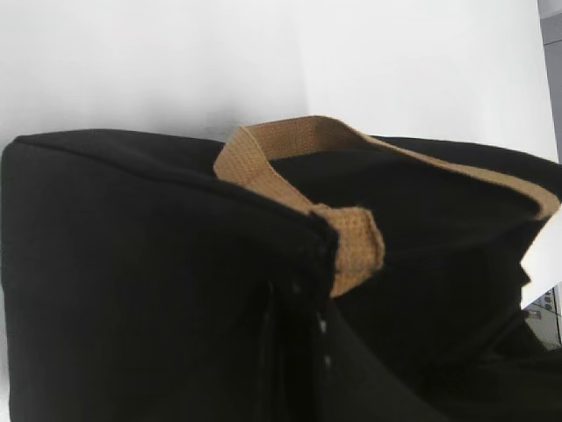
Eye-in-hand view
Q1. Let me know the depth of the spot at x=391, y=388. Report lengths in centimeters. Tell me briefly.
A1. About 7.1 cm from the camera.

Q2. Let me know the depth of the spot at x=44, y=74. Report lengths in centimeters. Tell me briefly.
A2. About 18.8 cm from the camera.

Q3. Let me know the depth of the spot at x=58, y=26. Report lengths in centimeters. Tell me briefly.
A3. About 19.1 cm from the camera.

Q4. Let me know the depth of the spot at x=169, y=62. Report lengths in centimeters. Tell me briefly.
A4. About 22.2 cm from the camera.

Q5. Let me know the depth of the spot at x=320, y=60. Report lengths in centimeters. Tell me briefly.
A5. About 28.8 cm from the camera.

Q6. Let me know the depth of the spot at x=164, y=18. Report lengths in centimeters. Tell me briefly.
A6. About 22.1 cm from the camera.

